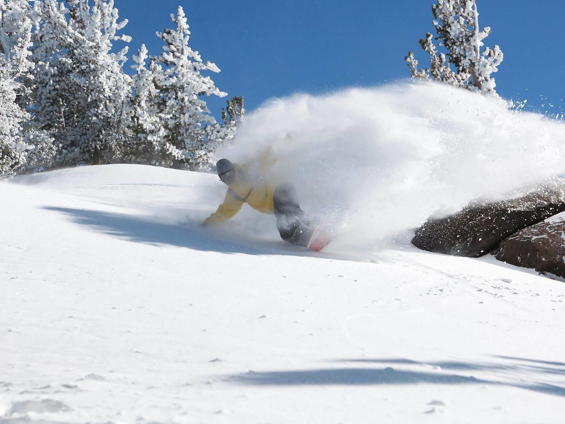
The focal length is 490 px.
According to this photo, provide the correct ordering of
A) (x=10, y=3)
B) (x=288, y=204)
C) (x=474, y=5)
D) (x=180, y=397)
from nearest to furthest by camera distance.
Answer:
(x=180, y=397), (x=288, y=204), (x=474, y=5), (x=10, y=3)

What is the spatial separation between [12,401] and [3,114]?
1868 cm

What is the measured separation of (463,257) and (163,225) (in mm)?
4110

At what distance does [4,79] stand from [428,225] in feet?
54.4

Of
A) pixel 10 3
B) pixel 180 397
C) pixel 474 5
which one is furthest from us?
pixel 10 3

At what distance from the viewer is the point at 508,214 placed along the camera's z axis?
8418 mm

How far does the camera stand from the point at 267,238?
6289mm

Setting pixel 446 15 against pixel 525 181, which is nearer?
pixel 525 181

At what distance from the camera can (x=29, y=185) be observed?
38.7 ft

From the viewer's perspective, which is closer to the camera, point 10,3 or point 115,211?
point 115,211

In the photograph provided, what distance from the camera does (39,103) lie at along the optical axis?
81.9 ft

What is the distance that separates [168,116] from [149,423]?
26.6 metres

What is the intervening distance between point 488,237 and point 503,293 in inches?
165

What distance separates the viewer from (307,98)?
6.77 m

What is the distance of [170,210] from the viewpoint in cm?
764

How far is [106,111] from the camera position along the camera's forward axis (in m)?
24.8

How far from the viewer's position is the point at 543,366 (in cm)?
239

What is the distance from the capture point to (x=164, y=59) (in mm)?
26914

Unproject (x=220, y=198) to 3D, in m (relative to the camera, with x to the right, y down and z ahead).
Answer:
(-0.96, -0.21, 7.59)

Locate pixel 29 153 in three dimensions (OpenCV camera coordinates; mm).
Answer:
(-10831, -2507, 20527)

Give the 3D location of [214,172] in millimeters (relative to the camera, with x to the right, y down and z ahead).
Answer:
(-3273, -1916, 23265)

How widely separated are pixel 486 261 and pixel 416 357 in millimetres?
6023

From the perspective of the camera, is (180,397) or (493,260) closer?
(180,397)
